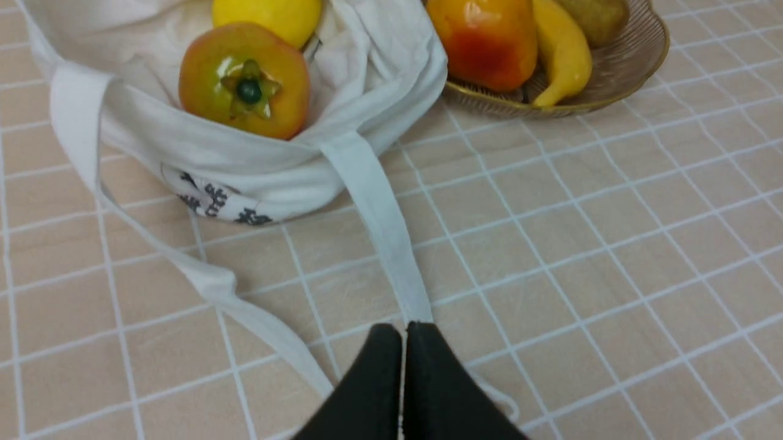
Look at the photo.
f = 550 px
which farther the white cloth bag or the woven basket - the woven basket
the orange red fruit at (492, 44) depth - 37.3 cm
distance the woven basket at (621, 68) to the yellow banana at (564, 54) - 5.8 cm
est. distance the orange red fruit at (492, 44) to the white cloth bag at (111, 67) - 25.0 cm
